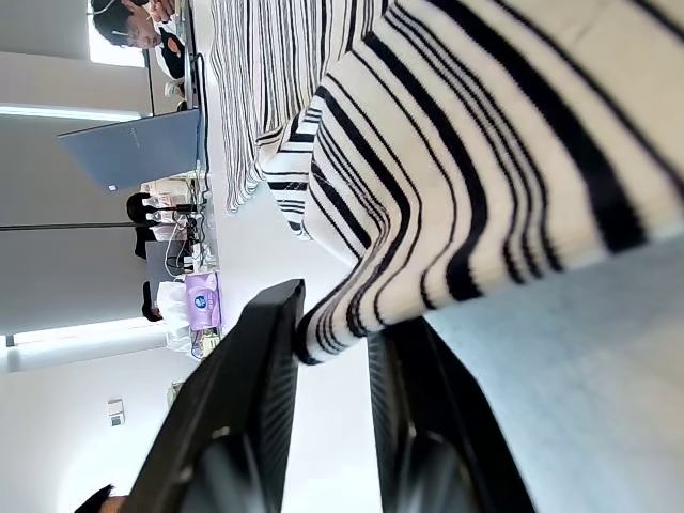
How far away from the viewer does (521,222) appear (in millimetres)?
73

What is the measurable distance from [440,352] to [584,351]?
0.036 m

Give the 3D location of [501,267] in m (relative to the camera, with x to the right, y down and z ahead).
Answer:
(0.035, -0.001, 0.071)

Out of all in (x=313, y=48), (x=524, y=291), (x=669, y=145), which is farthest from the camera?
(x=313, y=48)

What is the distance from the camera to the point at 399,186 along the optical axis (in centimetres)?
9.0

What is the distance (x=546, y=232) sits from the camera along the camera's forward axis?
0.069 m

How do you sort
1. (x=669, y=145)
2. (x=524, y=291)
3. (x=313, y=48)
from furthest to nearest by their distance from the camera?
1. (x=313, y=48)
2. (x=524, y=291)
3. (x=669, y=145)

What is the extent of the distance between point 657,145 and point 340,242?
0.081m

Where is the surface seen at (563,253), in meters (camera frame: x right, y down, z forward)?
(0.045, -0.004, 0.067)

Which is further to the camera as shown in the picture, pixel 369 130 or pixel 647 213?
pixel 369 130

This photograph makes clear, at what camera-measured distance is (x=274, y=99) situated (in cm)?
19.9

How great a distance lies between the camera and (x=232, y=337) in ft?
0.216

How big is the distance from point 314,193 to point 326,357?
72 mm

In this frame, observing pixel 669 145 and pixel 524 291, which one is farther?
pixel 524 291

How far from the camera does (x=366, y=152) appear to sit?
0.101 metres

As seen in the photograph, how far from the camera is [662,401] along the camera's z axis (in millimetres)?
62

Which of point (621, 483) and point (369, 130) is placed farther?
point (369, 130)

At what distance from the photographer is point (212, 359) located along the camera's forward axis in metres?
0.062

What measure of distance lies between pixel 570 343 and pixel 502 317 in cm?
1.6

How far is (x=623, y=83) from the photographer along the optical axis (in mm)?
60

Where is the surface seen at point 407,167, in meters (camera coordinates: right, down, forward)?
(0.017, -0.029, 0.088)

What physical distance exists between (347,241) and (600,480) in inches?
3.53
